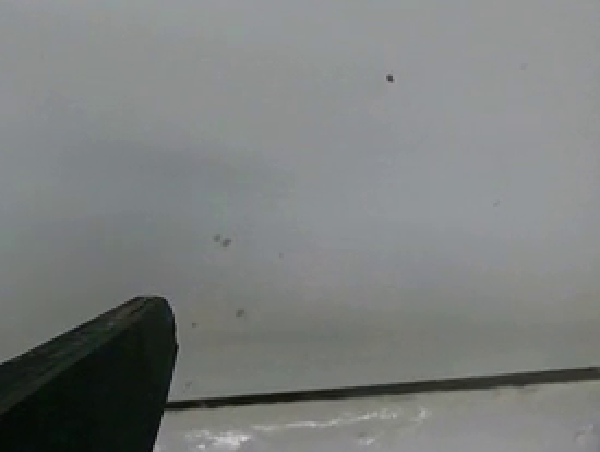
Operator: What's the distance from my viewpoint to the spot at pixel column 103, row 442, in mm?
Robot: 127 mm
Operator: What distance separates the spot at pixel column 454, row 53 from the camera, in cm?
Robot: 45.3 cm
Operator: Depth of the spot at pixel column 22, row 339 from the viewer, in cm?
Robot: 40.1 cm
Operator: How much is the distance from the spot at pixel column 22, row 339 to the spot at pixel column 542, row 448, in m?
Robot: 0.335 m
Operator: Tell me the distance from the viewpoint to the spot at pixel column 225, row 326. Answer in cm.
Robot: 44.1 cm
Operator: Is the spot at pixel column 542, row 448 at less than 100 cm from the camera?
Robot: Yes
